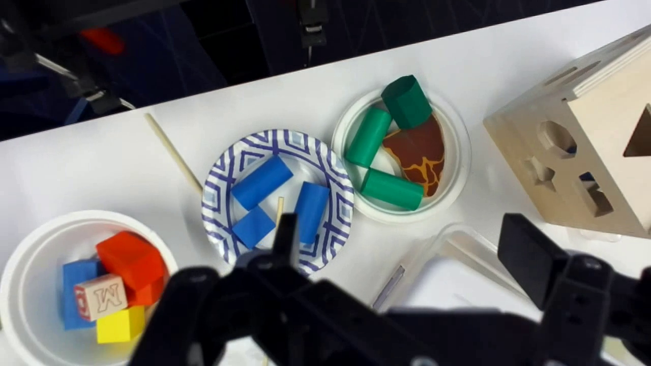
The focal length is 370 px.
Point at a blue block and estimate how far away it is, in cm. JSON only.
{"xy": [70, 307], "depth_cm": 33.8}
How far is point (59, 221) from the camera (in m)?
0.33
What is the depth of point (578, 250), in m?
0.45
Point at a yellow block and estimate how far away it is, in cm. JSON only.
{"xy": [120, 326], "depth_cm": 33.6}
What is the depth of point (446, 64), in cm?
42.8
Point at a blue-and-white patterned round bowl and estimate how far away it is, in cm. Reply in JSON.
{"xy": [277, 137], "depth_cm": 37.4}
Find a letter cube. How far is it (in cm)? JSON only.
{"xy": [104, 297], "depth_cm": 32.1}
